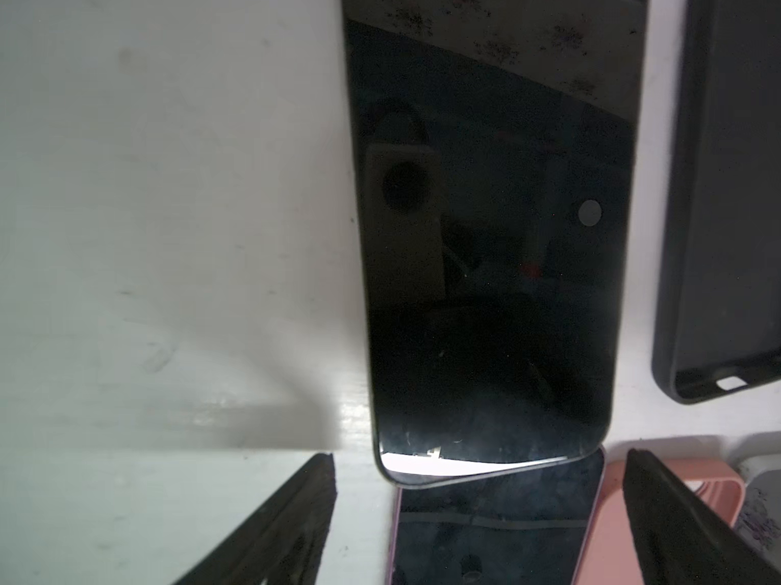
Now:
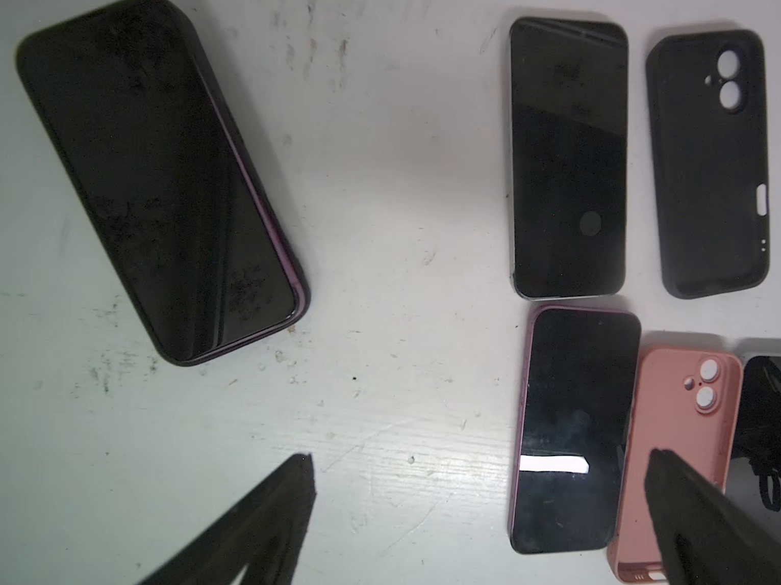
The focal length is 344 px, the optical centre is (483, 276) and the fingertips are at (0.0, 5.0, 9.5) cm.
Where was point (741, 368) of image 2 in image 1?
[742, 489]
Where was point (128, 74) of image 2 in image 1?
out of view
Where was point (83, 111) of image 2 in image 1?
out of view
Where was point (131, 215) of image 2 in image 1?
out of view
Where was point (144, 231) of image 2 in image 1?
out of view
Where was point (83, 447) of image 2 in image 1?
out of view
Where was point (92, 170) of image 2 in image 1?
out of view
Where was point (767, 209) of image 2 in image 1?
out of view
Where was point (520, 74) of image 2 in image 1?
out of view
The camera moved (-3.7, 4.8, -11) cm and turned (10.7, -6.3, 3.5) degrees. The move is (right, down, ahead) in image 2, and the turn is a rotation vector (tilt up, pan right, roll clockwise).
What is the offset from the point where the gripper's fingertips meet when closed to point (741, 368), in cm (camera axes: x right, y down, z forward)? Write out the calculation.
In image 1: (742, 489)
Lens distortion: small
Without the rotation = (742, 489) rotated by (-10.7, 6.3, -3.5) degrees = (876, 600)
Parallax in y = 600 - 368 = 232 px
Pixels from centre = 600 - 276 = 324 px
Depth = (focal length * move down - pixels from centre * move ahead) / parallax = (344 * 4.8 - 324 * (-11)) / 232 = (1651.2 - (-3564)) / 232 = 5215.2 / 232 = 22.5 cm
Right of the camera: about 16.9 cm
Down from the camera: about 5.6 cm
From the fingertips = (right, down, depth) - fingertips = (16.9, 5.6, 22.5) - (0.0, 5.0, 9.5) = (16.9, 0.6, 13.0) cm
Would the fingertips close on that exact spot? no
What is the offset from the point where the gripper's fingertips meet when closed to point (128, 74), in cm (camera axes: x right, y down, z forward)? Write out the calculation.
In image 1: out of view, so can't triangulate
Depth by eye: about 15.8 cm
Right of the camera: about -16.3 cm
Down from the camera: about -8.7 cm
From the fingertips = (right, down, depth) - fingertips = (-16.3, -8.7, 15.8) - (0.0, 5.0, 9.5) = (-16.3, -13.7, 6.3) cm
Would the fingertips close on that exact spot? no
